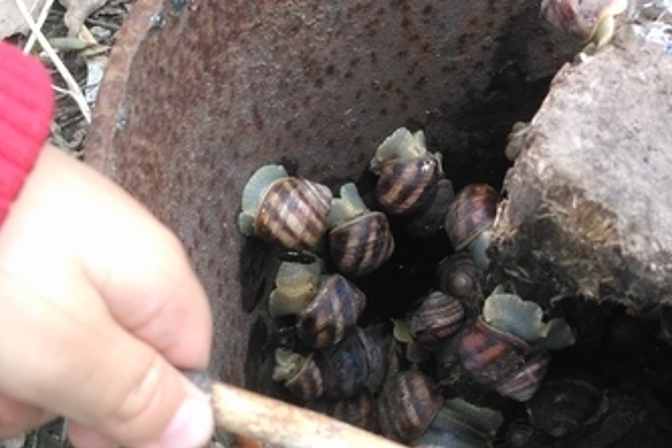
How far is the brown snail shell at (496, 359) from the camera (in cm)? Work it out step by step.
Edge pixels: (455, 340), (541, 384)
Real size ≈ 3.9 cm
Size in the image = √((541 − 455)² + (384 − 340)²) = 97 px
Focal length ≈ 1500 px
Depth = focal length × real size ÷ size in the image = 1500 × 3.9 ÷ 97 = 60.3 cm
